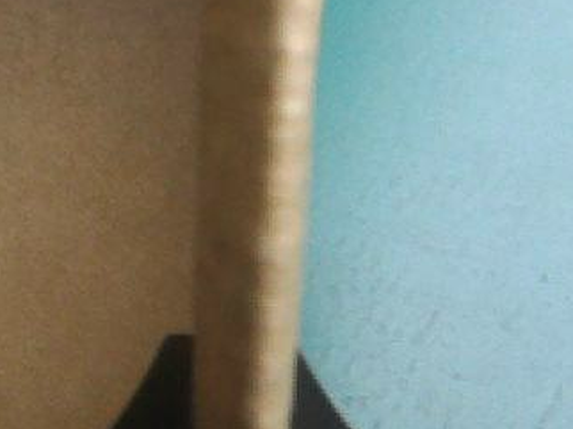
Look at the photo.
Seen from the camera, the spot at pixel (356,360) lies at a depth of 0.31 meters.
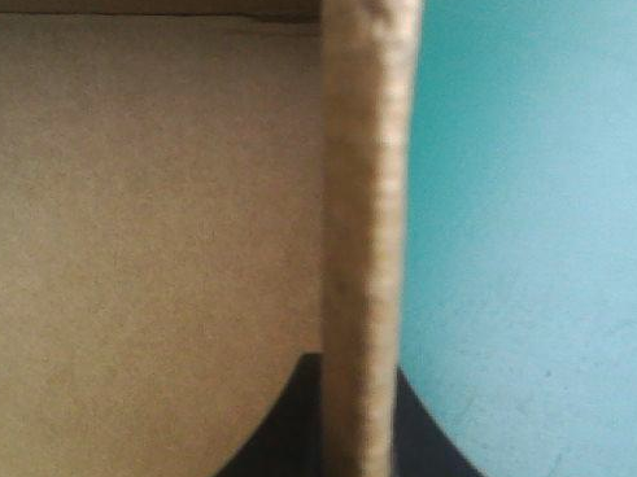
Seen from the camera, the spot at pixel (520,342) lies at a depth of 0.32 meters.
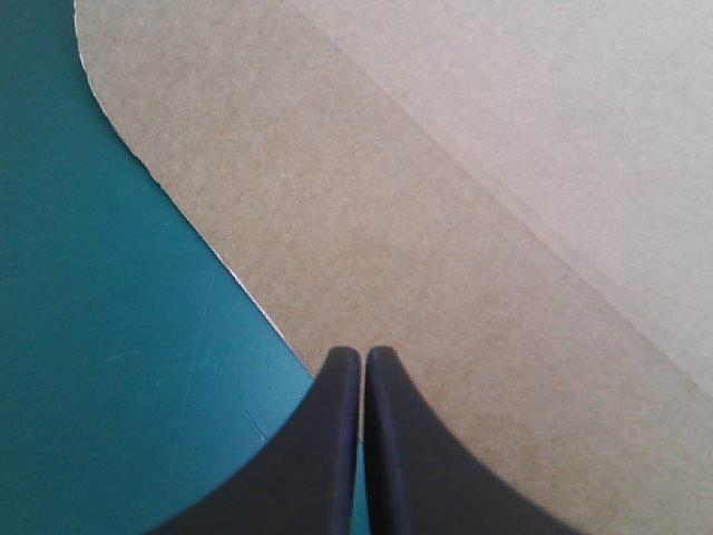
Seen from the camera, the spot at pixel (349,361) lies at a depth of 0.11 meters.
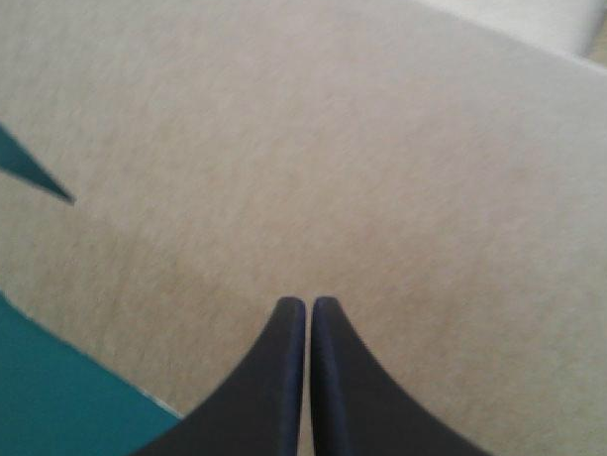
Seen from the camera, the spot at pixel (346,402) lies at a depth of 0.08 meters.
